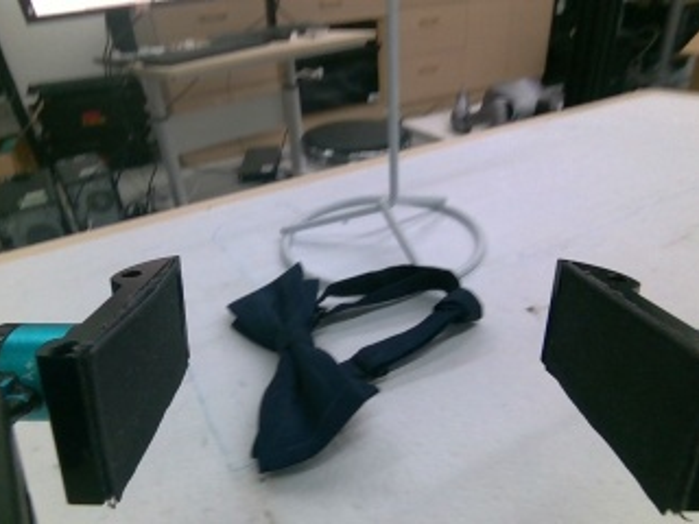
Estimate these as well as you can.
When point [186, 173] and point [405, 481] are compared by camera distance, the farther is point [186, 173].
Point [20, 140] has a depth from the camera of 2.11 m.
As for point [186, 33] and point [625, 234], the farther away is point [186, 33].
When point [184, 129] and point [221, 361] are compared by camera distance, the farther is point [184, 129].
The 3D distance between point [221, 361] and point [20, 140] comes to 2.47 m.
